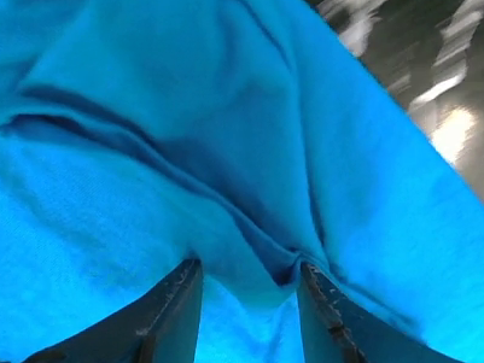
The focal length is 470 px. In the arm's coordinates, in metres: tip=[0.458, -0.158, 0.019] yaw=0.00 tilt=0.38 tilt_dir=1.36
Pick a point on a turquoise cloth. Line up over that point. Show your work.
Turquoise cloth: pixel (105, 100)
Going straight down, the gripper lands at: (248, 271)
Gap right in the picture ≈ -0.038 m
Gap up in the picture ≈ 0.054 m
Picture right, in the arm's axes = (cos(yaw), sin(yaw)) = (cos(0.00), sin(0.00)) = (1.000, 0.000)
Picture up, in the arm's axes = (-sin(yaw), cos(yaw)) = (0.000, 1.000)
Move = gap right × picture right + gap up × picture up = -0.038 × (1.000, 0.000) + 0.054 × (0.000, 1.000) = (-0.038, 0.054) m
Goal = tip + move = (0.458, -0.158) + (-0.038, 0.054) = (0.420, -0.104) m
Distance to move = √((-0.038)² + 0.054²) = 0.066 m
Lined up already (within 0.02 m)? 0.066 ≥ 0.02, so no
